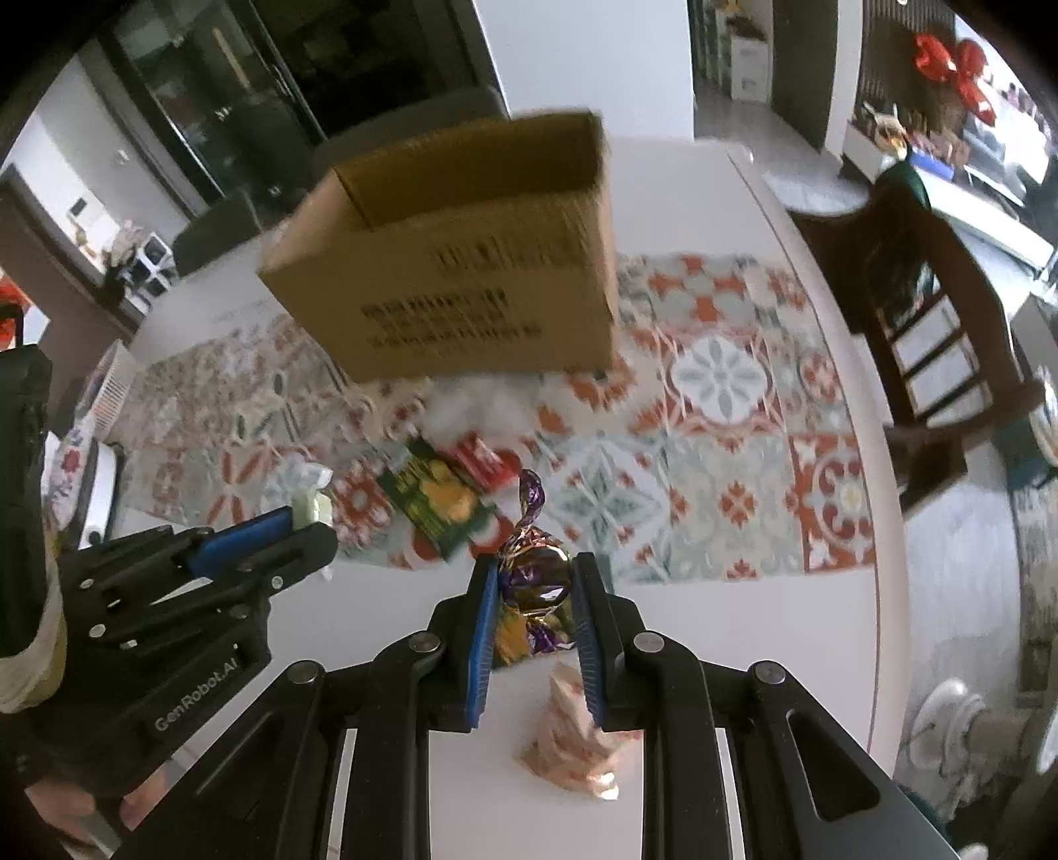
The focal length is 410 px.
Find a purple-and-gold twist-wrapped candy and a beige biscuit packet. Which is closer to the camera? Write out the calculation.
Purple-and-gold twist-wrapped candy: pixel (534, 562), depth ~ 11.2 cm
Beige biscuit packet: pixel (570, 753), depth ~ 17.1 cm
Compare the depths: 11.2 < 17.1
Closer to the camera: purple-and-gold twist-wrapped candy
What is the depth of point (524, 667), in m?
0.225
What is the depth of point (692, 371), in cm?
28.2
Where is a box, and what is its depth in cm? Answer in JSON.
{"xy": [461, 249], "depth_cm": 19.3}
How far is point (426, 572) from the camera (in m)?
0.263
